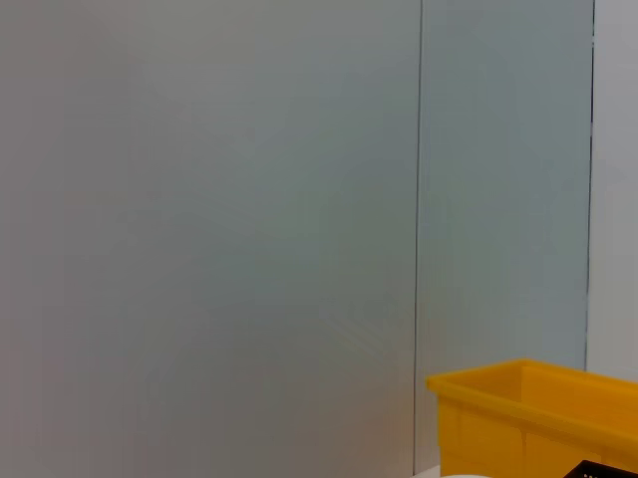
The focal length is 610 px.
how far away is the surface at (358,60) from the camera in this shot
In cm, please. 55.3 cm
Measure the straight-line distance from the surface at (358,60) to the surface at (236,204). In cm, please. 18.8 cm
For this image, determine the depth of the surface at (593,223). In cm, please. 89.3 cm
